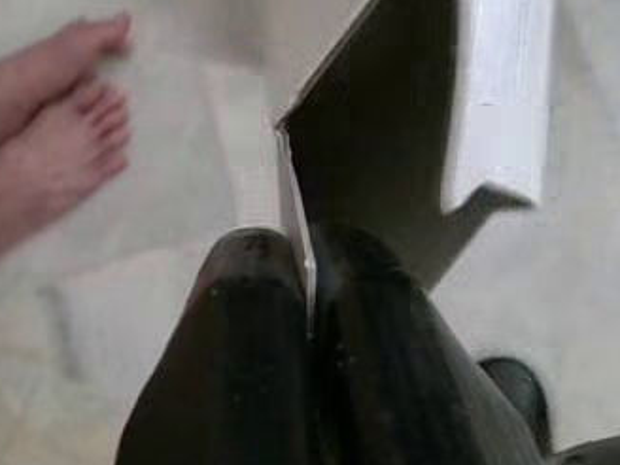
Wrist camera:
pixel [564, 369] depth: 639mm
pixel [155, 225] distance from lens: 709mm
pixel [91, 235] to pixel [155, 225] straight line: 65mm
